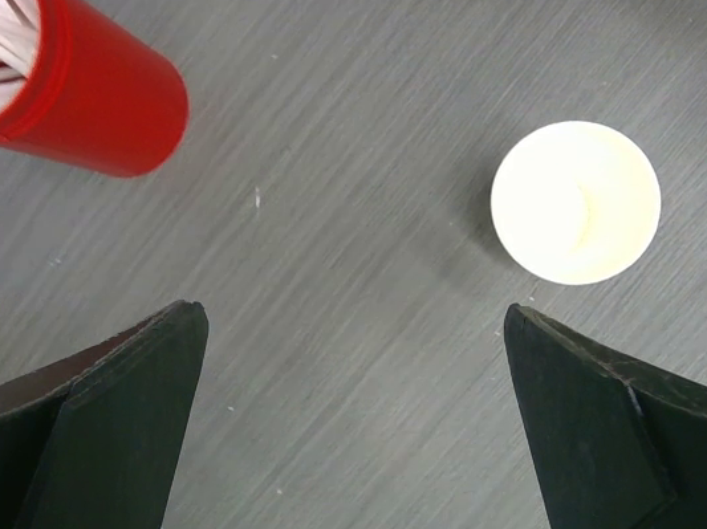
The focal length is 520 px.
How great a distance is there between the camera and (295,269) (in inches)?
15.59

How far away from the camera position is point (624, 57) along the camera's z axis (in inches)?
13.97

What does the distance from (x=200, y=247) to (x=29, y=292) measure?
155 mm

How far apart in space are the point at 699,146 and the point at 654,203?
0.404ft

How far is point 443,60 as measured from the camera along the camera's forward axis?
0.375 meters

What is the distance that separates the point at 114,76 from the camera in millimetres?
316

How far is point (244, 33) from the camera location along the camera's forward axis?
399 millimetres

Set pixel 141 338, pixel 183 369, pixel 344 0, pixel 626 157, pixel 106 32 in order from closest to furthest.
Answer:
pixel 141 338, pixel 183 369, pixel 626 157, pixel 106 32, pixel 344 0

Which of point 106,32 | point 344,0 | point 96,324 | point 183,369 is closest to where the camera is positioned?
point 183,369

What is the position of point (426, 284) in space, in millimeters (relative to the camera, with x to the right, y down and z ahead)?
(53, 14, 380)

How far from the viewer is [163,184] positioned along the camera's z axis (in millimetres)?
412

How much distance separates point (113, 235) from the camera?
0.420m

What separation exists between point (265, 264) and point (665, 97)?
0.310m

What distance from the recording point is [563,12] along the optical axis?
0.361 meters

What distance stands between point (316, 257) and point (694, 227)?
267 millimetres

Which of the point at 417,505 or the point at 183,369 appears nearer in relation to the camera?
the point at 183,369

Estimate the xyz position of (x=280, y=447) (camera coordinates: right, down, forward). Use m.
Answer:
(-0.055, 0.139, 0.400)

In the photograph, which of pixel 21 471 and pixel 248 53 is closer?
pixel 21 471

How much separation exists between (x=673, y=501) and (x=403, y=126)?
33.8 cm

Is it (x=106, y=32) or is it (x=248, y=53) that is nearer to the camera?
(x=106, y=32)

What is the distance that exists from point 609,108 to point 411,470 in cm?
29.6

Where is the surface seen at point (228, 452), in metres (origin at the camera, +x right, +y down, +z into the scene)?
(-0.096, 0.145, 0.407)

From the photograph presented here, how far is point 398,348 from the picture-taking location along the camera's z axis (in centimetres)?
38.4
